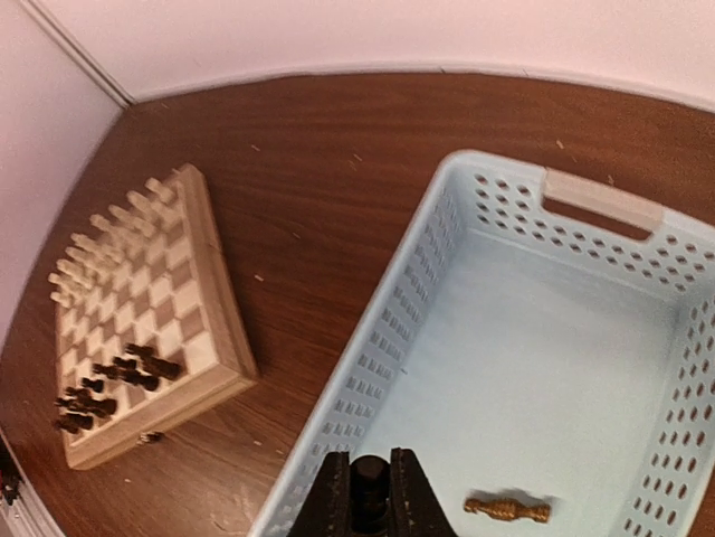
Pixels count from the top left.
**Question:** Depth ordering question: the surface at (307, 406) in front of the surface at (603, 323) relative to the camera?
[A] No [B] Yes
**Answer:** [A] No

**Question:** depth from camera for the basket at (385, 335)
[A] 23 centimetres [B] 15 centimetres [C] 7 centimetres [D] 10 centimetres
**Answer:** [A] 23 centimetres

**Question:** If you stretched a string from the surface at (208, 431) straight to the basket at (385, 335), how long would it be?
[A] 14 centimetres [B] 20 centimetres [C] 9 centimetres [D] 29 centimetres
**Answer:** [B] 20 centimetres

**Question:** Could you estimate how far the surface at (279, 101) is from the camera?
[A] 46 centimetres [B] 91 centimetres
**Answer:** [A] 46 centimetres

